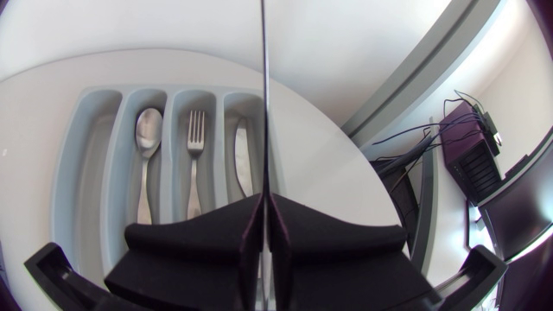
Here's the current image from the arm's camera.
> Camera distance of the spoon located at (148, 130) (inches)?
From the viewpoint of this photo, the spoon located at (148, 130) is 8.8in away.
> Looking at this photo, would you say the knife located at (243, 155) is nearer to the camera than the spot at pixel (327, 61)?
Yes.
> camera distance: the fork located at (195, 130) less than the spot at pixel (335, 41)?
Yes.
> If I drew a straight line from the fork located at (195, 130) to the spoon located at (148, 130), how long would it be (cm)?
Measured in 3D, the distance from the fork located at (195, 130) to the spoon located at (148, 130) is 6.7cm.
